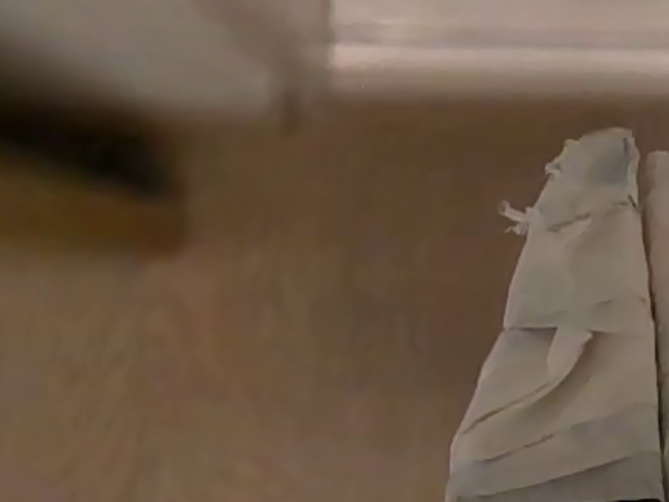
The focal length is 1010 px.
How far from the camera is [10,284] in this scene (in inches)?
32.37

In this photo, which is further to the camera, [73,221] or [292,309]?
[292,309]

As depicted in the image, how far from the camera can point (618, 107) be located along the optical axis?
76.0 cm

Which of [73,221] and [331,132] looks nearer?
[73,221]

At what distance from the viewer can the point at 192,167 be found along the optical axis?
808mm

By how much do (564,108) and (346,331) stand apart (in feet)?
0.804

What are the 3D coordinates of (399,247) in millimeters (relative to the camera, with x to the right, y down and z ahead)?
(54, -2, 787)

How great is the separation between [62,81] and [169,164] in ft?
0.587

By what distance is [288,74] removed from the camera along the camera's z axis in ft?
2.339

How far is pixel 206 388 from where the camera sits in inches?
31.52

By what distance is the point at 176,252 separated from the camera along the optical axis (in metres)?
0.805

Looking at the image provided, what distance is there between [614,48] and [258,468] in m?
0.417

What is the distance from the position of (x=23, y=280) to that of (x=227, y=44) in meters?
0.314

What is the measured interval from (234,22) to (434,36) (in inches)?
8.27

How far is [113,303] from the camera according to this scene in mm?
812

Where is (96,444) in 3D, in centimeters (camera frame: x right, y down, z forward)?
(-17.3, 14.6, 81.0)

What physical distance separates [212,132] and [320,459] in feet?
0.875

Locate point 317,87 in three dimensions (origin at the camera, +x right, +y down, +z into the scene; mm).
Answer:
(-9, -122, 759)

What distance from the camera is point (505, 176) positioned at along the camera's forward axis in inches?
30.62

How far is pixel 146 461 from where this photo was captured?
31.67 inches

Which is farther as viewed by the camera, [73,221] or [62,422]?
[62,422]
